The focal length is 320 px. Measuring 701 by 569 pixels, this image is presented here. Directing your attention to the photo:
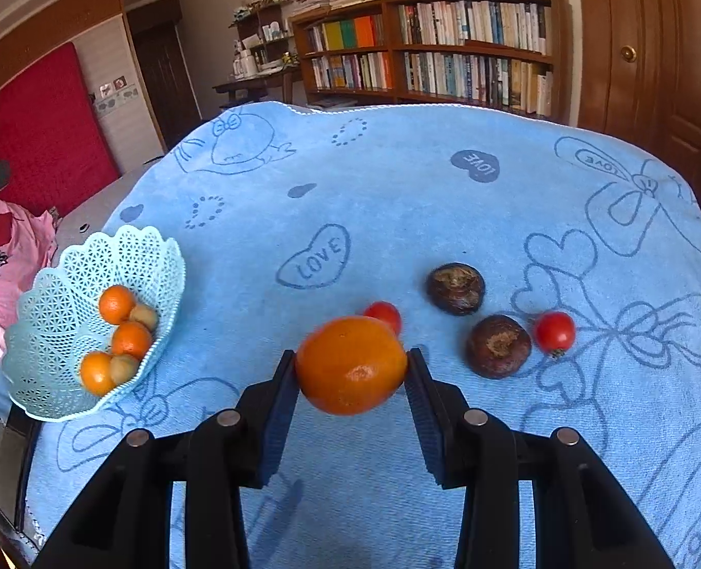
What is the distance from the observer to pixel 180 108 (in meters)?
4.253

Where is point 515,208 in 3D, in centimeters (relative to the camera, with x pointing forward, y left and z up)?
(27.5, -16.3, 7.5)

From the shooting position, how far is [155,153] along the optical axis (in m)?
2.840

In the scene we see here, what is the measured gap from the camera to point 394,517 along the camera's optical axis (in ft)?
0.421

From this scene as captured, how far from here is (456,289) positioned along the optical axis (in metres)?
0.202

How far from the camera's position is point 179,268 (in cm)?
23.3

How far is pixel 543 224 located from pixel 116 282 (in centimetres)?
43.3

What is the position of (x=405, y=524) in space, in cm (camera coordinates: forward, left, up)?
(12.4, -2.7, -12.1)

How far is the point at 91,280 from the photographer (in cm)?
25.7

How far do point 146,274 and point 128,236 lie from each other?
0.048 metres

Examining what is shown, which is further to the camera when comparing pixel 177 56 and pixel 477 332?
pixel 177 56

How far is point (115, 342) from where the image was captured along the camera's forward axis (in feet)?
0.645

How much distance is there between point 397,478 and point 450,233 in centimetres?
20.2

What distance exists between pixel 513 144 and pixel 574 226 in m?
0.183

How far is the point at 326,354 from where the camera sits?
10.7cm

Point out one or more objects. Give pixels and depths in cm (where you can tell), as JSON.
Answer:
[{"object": "pale blue lattice basket", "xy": [54, 334]}, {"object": "blue towel", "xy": [406, 205], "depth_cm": 30.2}, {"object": "red cherry tomato", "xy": [384, 314]}]

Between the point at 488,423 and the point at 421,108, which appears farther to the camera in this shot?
the point at 421,108

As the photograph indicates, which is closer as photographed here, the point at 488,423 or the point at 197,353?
the point at 488,423
